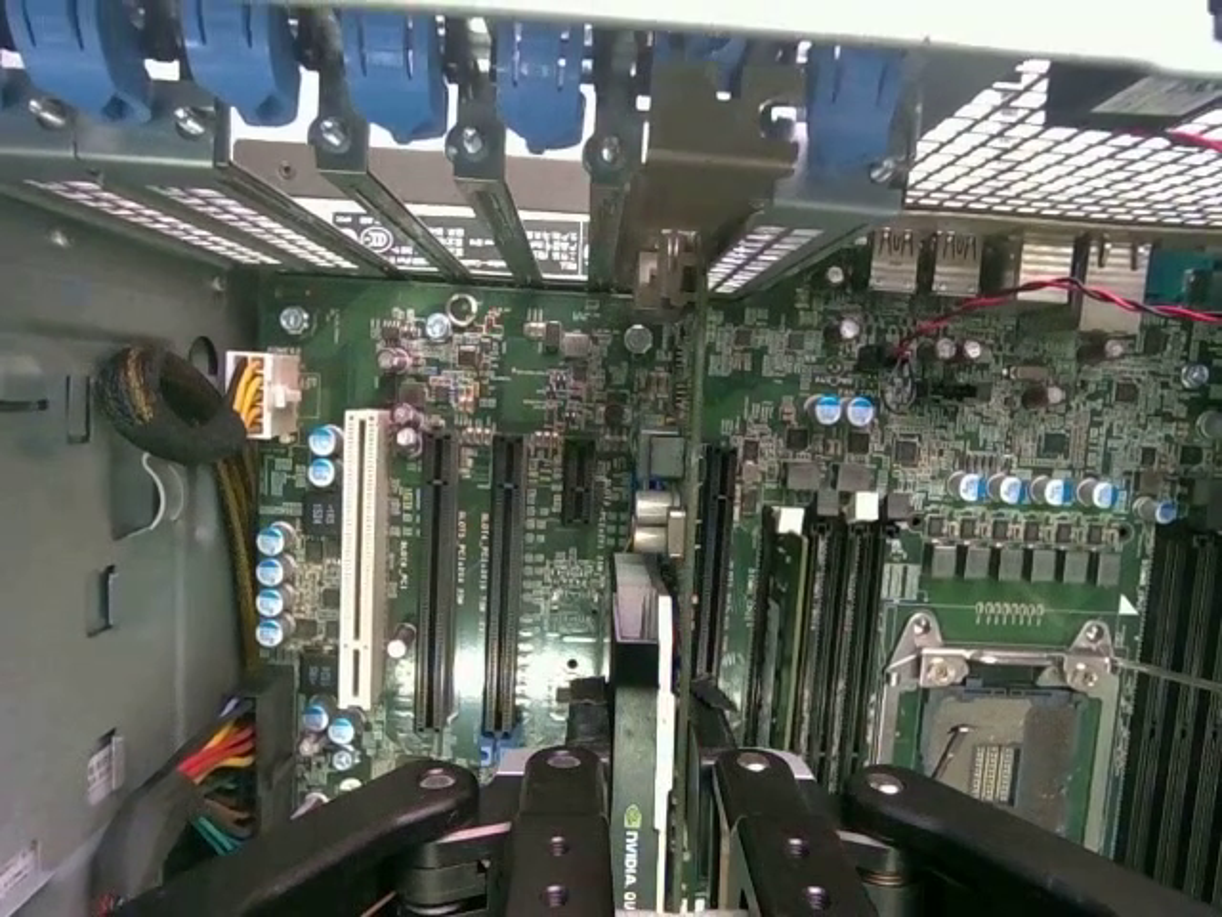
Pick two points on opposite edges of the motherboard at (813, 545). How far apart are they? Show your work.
Actual size ~ 27.3 cm
Endpoints: (259, 509), (1149, 567)
Apparent size = sqrt((1149 - 259)**2 + (567 - 509)**2) = 892 px
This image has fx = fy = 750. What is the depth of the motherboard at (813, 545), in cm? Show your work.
Depth = focal length * actual size / apparent size = 750 * 27.3 / 892 = 23.0 cm
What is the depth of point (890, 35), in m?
0.07
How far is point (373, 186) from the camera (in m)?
0.12
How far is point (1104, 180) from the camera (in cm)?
15.2
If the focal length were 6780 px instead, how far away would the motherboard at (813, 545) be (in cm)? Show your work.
Depth = focal length * actual size / apparent size = 6780 * 27.3 / 892 = 207.5 cm
